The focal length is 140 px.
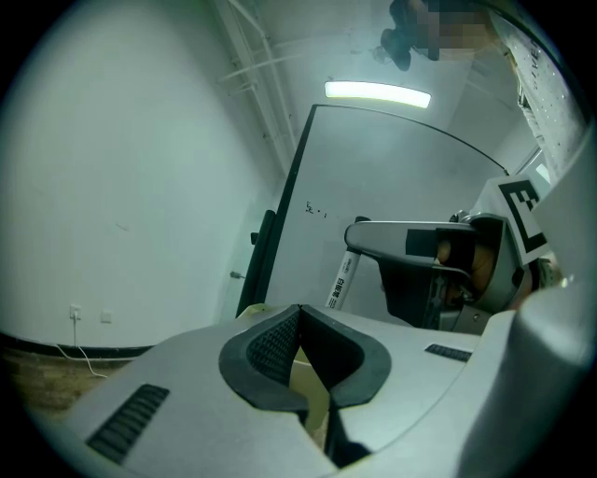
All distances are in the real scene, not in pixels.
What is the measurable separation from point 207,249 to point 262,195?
1.460 metres

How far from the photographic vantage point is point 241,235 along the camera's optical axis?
2072 mm

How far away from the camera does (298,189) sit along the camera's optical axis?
0.956ft

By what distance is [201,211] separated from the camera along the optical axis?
134.4 centimetres

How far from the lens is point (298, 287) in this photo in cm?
22.0

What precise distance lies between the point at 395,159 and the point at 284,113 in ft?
7.460

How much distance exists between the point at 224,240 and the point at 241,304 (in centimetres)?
177.6

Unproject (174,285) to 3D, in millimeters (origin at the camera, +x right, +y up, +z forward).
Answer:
(-1214, -462, 1079)

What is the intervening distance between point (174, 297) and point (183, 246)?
51.9cm

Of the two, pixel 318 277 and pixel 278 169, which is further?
pixel 278 169

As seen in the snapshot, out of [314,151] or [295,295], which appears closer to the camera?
[295,295]

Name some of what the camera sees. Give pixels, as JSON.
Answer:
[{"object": "marker", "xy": [342, 281]}]

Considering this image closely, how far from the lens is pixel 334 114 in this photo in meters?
0.426

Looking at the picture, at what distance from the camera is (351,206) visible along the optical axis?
0.267 metres

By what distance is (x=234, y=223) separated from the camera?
6.242 feet

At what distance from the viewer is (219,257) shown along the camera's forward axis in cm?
168.0

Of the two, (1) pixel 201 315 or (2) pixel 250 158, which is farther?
(2) pixel 250 158

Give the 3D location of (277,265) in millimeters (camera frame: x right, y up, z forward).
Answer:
(-36, -47, 236)
